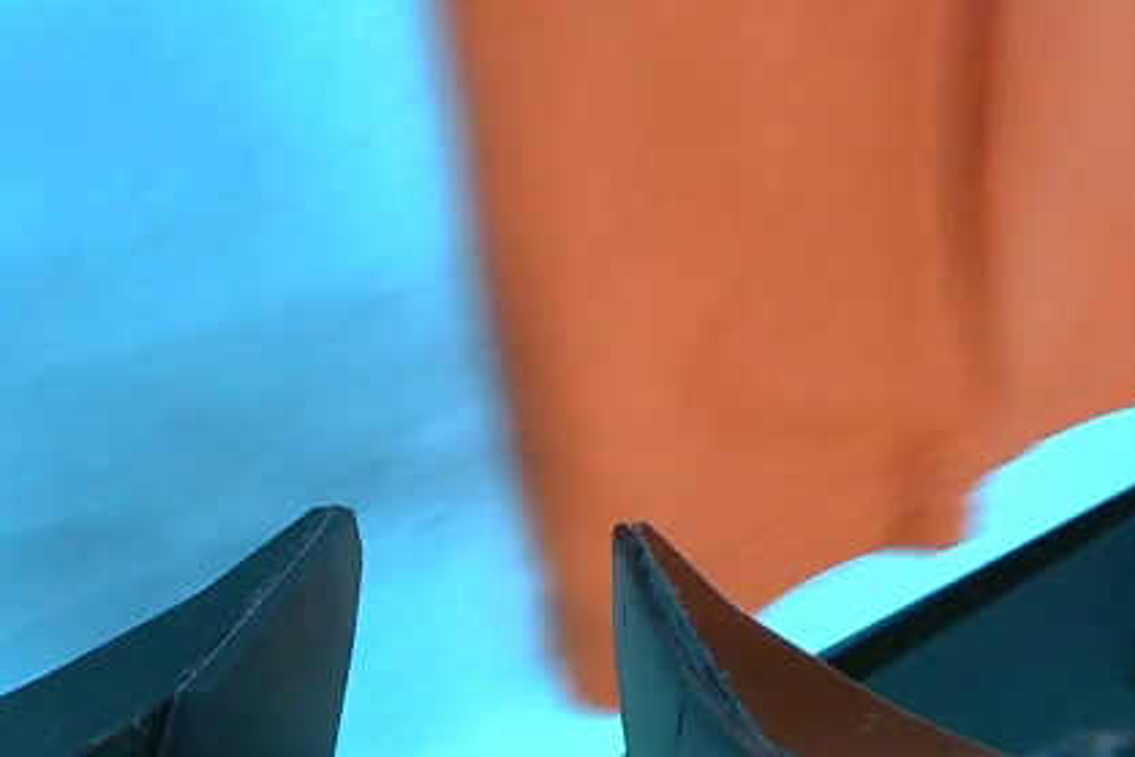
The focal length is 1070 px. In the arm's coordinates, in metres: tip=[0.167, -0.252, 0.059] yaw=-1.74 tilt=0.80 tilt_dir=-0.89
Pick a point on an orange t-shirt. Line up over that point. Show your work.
Orange t-shirt: at (839, 42)
Where the gripper would land: (363, 463)
Offset right in the picture: about 0.100 m
Offset up in the picture: about 0.069 m
Picture right, in the arm's axes = (cos(yaw), sin(yaw)) = (cos(-1.74), sin(-1.74)) = (-0.168, -0.986)
Picture up, in the arm's axes = (-sin(yaw), cos(yaw)) = (0.986, -0.168)
Move = offset right * picture right + offset up * picture up = 0.100 * (-0.168, -0.986) + 0.069 * (0.986, -0.168) = (0.051, -0.110) m
Target = tip + move = (0.167, -0.252) + (0.051, -0.110) = (0.218, -0.362) m
Length of the move = sqrt(0.051^2 + (-0.110)^2) = 0.121 m
Lined up before moving (within 0.02 m)? 0.121 >= 0.02, so no
